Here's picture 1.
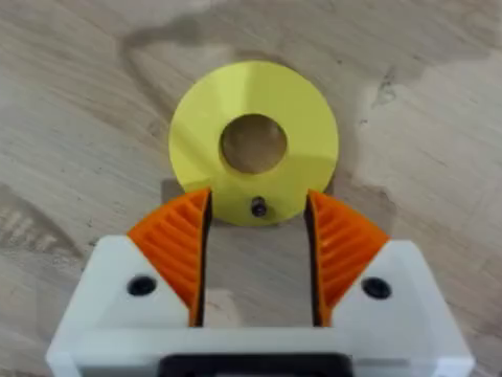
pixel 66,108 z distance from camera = 21.0cm
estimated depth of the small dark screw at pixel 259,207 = 20.9cm
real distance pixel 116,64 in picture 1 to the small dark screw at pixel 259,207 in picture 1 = 10.9cm
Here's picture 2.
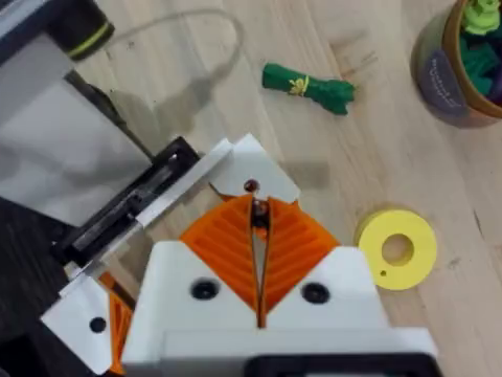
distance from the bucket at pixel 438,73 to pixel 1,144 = 36.7cm
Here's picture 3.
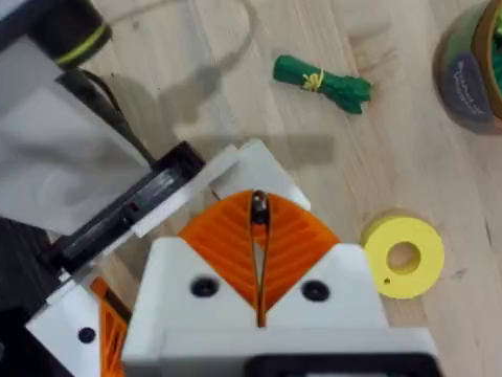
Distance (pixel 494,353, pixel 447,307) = 8.3cm
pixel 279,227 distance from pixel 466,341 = 39.1cm
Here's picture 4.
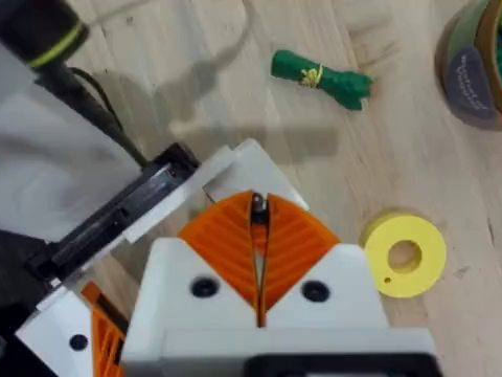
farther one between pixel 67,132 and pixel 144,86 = pixel 144,86
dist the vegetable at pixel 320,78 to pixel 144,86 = 17.1cm
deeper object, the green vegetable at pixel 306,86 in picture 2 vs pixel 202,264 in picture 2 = the green vegetable at pixel 306,86 in picture 2
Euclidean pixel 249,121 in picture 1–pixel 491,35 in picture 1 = 13.3cm
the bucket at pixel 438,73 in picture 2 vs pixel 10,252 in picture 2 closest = the bucket at pixel 438,73 in picture 2
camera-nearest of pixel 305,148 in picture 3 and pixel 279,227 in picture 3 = pixel 279,227 in picture 3
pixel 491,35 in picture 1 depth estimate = 19.7cm
